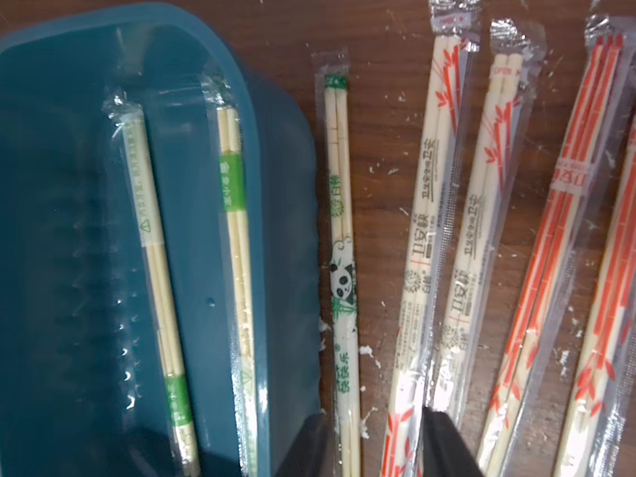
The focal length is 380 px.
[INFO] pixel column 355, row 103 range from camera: 18.3 centimetres.
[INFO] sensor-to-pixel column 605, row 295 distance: 14.0 centimetres.
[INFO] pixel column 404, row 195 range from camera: 17.6 centimetres.
